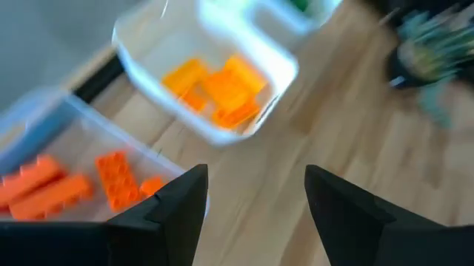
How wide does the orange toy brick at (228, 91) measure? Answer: It measures about 6.1cm.
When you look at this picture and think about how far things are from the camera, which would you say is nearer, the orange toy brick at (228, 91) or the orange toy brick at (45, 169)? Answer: Going with the orange toy brick at (45, 169).
